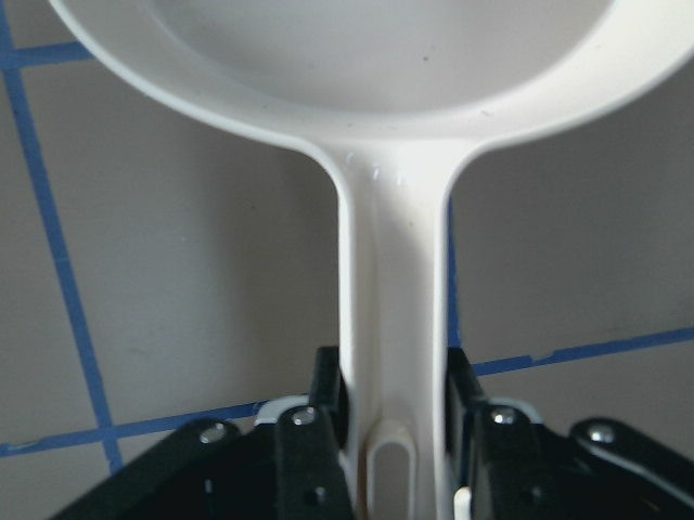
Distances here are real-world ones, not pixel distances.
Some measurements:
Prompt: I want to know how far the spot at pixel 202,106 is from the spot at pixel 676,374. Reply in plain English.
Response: I'd say 371 mm.

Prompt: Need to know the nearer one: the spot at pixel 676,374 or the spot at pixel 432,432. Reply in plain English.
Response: Should be the spot at pixel 432,432.

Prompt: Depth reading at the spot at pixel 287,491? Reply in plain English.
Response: It's about 84 mm away.

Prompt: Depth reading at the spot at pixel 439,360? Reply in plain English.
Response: 136 mm, roughly.

